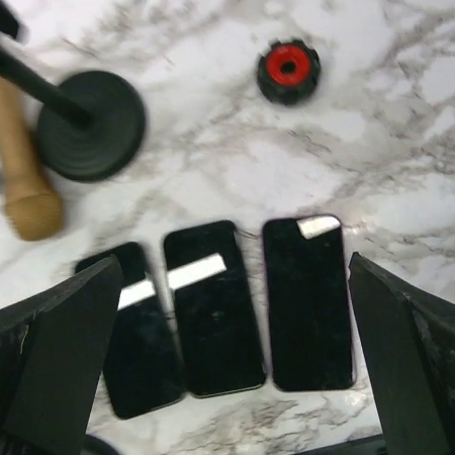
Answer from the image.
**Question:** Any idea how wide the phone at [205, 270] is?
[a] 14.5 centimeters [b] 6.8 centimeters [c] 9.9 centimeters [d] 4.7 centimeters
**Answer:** b

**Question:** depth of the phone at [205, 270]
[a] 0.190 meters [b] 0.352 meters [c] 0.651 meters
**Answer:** b

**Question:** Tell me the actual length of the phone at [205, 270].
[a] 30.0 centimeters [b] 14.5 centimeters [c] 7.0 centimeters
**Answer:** b

